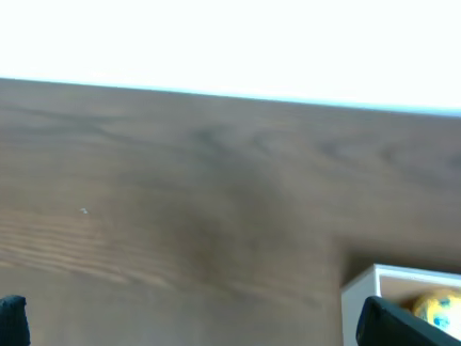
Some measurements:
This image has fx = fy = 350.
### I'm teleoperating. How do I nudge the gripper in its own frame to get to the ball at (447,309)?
253 millimetres to the right, 177 millimetres down and 180 millimetres forward

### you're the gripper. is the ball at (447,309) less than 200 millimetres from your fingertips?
no

